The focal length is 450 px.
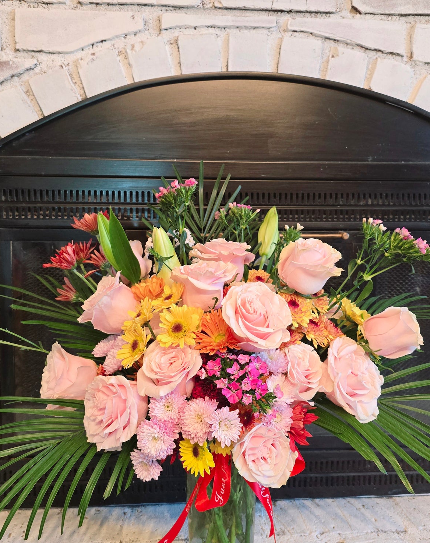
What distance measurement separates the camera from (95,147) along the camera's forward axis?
0.98m

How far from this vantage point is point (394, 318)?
0.61 m

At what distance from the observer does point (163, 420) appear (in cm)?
56

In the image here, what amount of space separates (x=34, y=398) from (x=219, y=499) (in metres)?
0.29

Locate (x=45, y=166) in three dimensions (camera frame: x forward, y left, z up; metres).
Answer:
(0.96, 0.35, 0.22)

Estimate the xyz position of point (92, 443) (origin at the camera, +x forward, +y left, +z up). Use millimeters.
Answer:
(634, 171, -240)

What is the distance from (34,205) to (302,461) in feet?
2.39

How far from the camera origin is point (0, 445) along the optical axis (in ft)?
3.15

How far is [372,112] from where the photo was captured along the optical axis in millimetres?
1001

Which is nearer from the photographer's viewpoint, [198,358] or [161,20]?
[198,358]

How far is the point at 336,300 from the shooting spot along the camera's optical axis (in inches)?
26.6

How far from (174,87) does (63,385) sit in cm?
67

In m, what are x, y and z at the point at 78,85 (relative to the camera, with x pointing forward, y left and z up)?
(0.99, 0.29, 0.40)

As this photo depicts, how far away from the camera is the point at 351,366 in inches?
23.2

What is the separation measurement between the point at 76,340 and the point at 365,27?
36.0 inches

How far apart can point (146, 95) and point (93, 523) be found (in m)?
0.89

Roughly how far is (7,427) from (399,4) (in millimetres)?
1139

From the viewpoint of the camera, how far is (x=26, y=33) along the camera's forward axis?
3.22 ft

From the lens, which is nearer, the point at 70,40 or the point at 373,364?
the point at 373,364

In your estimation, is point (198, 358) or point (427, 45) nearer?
point (198, 358)

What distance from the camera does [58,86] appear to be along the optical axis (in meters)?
0.99
